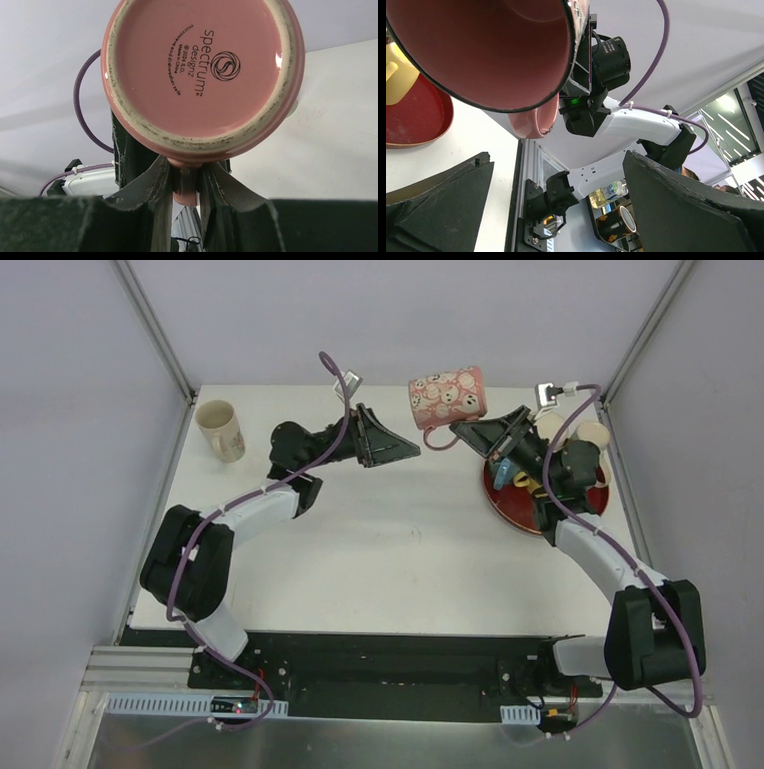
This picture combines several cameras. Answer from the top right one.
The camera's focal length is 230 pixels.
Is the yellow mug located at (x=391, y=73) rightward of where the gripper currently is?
no
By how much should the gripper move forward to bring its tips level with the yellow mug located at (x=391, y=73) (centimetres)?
23.1
